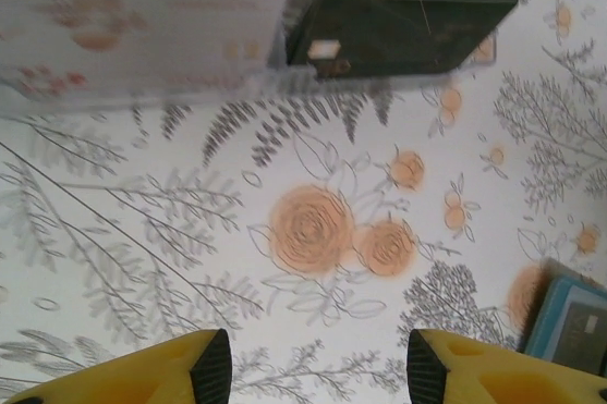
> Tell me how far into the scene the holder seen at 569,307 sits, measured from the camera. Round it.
24 centimetres.
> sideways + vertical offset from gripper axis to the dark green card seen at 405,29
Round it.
Right by 3 centimetres and up by 6 centimetres.
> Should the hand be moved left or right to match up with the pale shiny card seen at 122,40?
Left.
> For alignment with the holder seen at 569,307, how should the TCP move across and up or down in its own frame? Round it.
Right by 15 centimetres and down by 9 centimetres.
